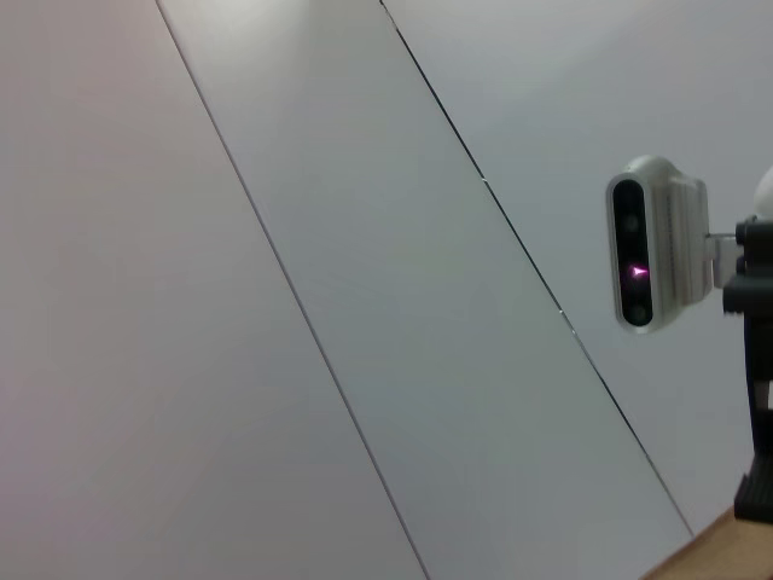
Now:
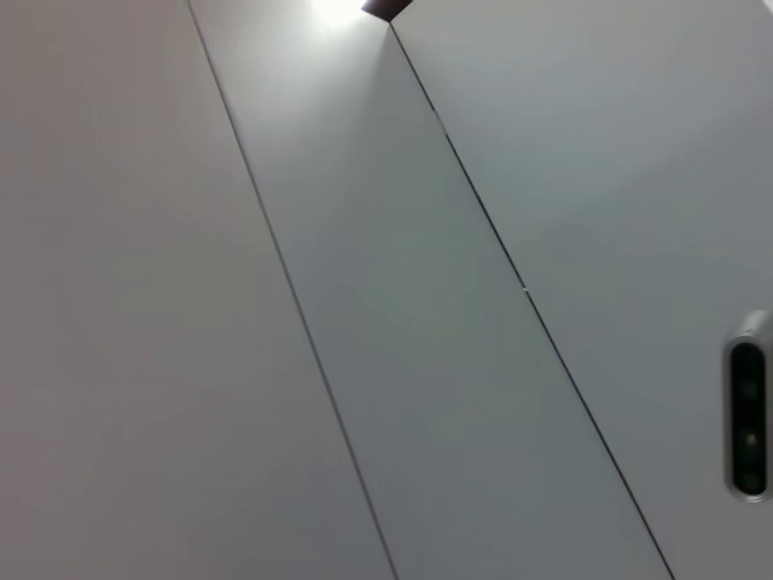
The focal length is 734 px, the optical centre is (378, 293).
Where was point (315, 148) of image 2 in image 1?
[262, 55]
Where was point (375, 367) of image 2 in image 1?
[339, 268]
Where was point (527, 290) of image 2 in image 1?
[485, 180]
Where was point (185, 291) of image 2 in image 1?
[144, 209]
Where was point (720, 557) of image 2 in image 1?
[678, 414]
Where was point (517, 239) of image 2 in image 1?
[474, 132]
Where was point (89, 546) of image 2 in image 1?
[82, 448]
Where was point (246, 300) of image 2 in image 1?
[206, 213]
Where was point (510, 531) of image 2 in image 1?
[478, 406]
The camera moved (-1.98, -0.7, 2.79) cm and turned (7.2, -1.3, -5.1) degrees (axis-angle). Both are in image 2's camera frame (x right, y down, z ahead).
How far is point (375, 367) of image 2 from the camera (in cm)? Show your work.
In image 1: (339, 268)
Lens distortion: small
Corrected for the turn = (339, 268) rotated by (-7.2, 1.3, 5.1) degrees = (354, 358)
Disparity in x = 354 - 375 = -21 px
Pixels from centre = 354 - 378 = -24 px
Depth = (focal length * move right - pixels from centre * move ahead) / disparity = (734 * (-1.98) - (-24) * 2.79) / (-21) = (-1453.32 - (-66.96)) / (-21) = -1386.36 / (-21) = 66.0 cm
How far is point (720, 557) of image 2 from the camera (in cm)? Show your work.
In image 1: (678, 414)
Lens distortion: small
Corrected for the turn = (678, 414) rotated by (-7.2, 1.3, 5.1) degrees = (691, 541)
Disparity in x = 691 - 720 = -29 px
Pixels from centre = 691 - 378 = 313 px
Depth = (focal length * move right - pixels from centre * move ahead) / disparity = (734 * (-1.98) - 313 * 2.79) / (-29) = (-1453.32 - 873.27) / (-29) = -2326.59 / (-29) = 80.2 cm
